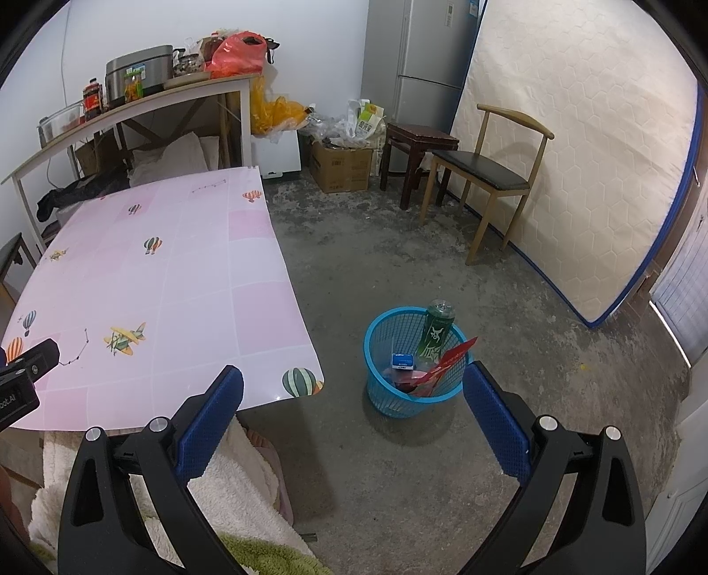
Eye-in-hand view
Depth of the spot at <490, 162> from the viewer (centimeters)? Approx. 109.2cm
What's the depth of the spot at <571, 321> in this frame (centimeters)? Approx. 96.1cm
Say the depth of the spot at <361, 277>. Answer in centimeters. Approx. 103.9cm
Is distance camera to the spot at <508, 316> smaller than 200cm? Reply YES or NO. YES
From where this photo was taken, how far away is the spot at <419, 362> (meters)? Approx. 0.657m
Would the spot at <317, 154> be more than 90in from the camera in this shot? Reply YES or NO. NO
